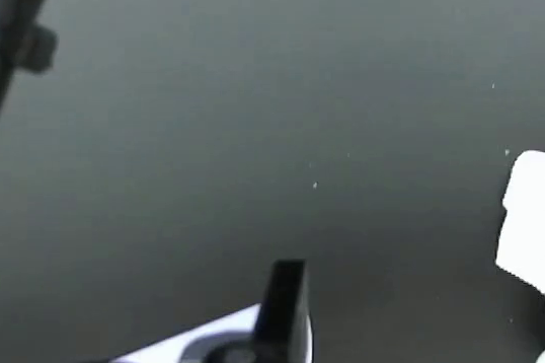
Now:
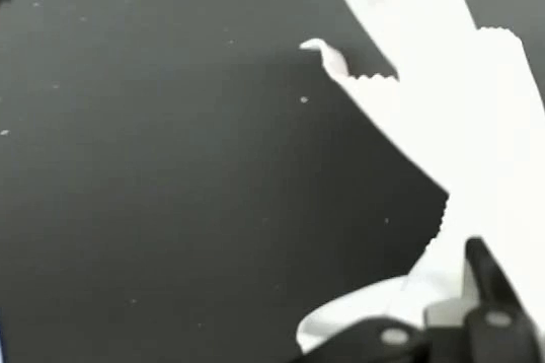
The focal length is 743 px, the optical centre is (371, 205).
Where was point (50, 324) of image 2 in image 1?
[342, 304]
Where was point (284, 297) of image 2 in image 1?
[492, 276]
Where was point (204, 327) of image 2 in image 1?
[441, 298]
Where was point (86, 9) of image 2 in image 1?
[369, 103]
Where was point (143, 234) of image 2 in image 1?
[403, 243]
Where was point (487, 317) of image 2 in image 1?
on the gripper
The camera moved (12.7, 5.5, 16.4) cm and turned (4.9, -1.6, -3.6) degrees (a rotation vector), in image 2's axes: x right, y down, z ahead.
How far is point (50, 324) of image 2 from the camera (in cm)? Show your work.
Same point in image 1: (342, 304)
Lens distortion: small
Corrected for the turn = (342, 304) rotated by (-4.9, 1.6, 3.6) degrees = (354, 368)
Disparity in x = 354 - 50 = 304 px
Pixels from centre = 354 - 371 = -17 px
Depth = (focal length × move right - pixels from centre × move ahead) / disparity = (743 × 12.7 - (-17) × 16.4) / 304 = (9436.1 - (-278.8)) / 304 = 9714.9 / 304 = 32.0 cm
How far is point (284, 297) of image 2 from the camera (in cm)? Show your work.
Same point in image 1: (492, 276)
Lens distortion: small
Corrected for the turn = (492, 276) rotated by (-4.9, 1.6, 3.6) degrees = (508, 350)
Disparity in x = 508 - 284 = 224 px
Pixels from centre = 508 - 371 = 137 px
Depth = (focal length × move right - pixels from centre × move ahead) / disparity = (743 × 12.7 - 137 × 16.4) / 224 = (9436.1 - 2246.8) / 224 = 7189.3 / 224 = 32.1 cm
